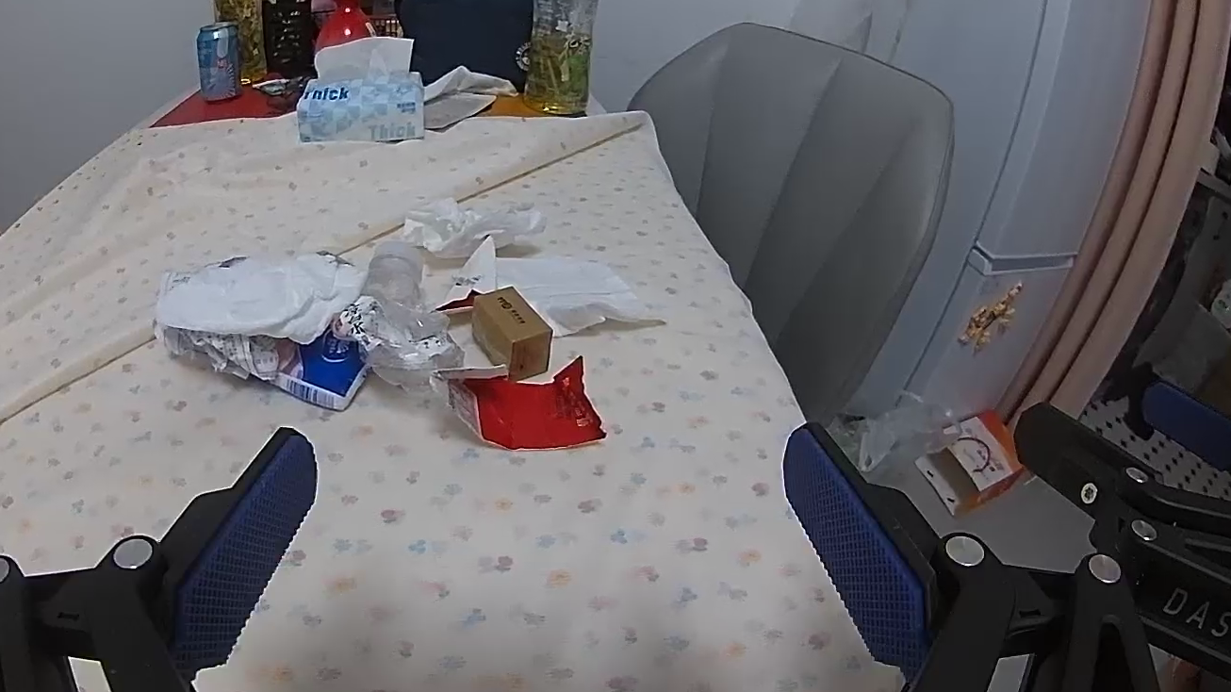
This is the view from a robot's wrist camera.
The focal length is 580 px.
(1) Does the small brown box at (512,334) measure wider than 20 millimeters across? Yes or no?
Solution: yes
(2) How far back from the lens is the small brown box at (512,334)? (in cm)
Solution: The z-distance from the camera to the small brown box at (512,334) is 30.8 centimeters.
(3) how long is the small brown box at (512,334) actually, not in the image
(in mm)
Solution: The estimated length of the small brown box at (512,334) is 58 millimeters.
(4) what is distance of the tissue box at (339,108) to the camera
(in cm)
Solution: The z-distance from the camera to the tissue box at (339,108) is 56.3 centimeters.
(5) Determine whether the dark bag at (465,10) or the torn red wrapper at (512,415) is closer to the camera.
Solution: Comparing how far the dark bag at (465,10) and the torn red wrapper at (512,415) are from the camera, the nearer is the torn red wrapper.
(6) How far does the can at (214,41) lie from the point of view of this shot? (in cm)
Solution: The range from the camera to the can at (214,41) is 68.6 centimeters.
